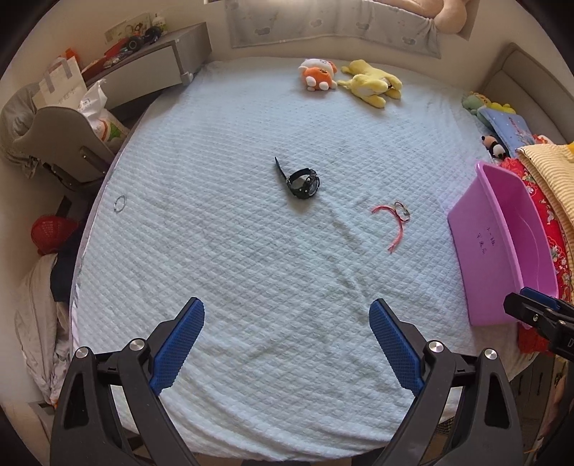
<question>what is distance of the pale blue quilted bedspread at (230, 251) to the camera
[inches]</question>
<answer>approx. 16.9 inches</answer>
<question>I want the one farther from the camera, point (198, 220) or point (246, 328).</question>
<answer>point (198, 220)</answer>
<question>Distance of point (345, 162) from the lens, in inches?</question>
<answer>approx. 20.6 inches</answer>
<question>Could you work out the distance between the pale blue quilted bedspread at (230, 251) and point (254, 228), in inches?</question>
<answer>approx. 2.7 inches</answer>
